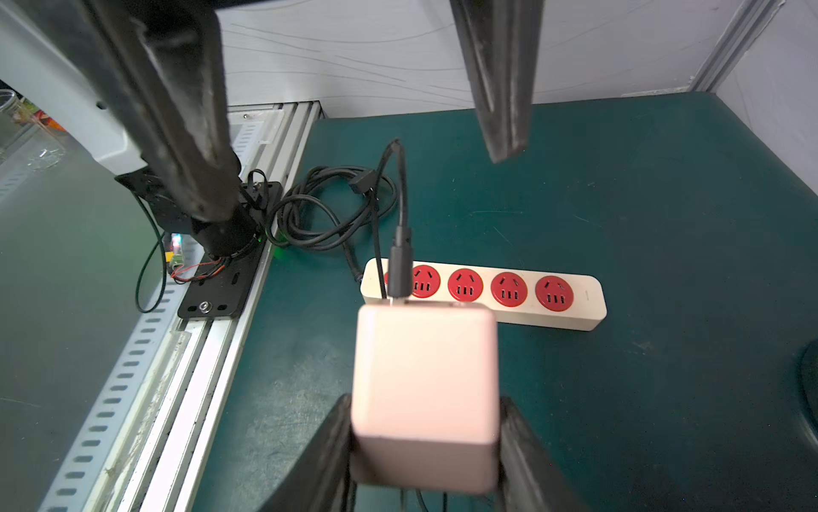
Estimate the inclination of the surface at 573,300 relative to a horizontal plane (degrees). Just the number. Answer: 4
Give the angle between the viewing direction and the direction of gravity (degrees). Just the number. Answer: 34
